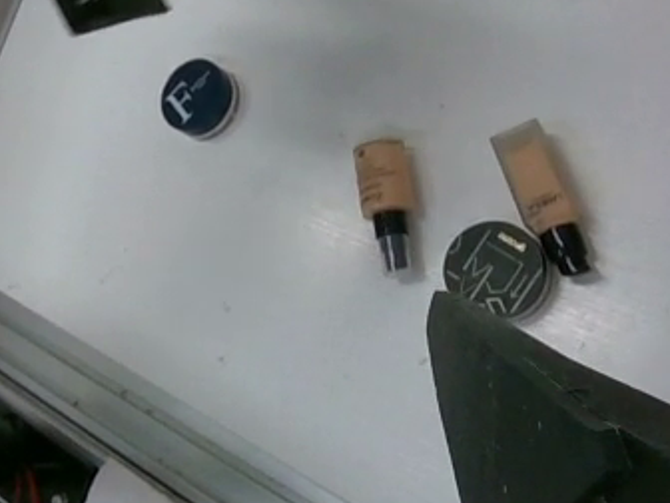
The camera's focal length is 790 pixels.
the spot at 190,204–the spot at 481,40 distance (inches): 10
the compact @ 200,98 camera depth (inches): 25
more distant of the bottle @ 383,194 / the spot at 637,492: bottle @ 383,194
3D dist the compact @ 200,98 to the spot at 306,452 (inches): 11
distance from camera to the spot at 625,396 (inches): 4
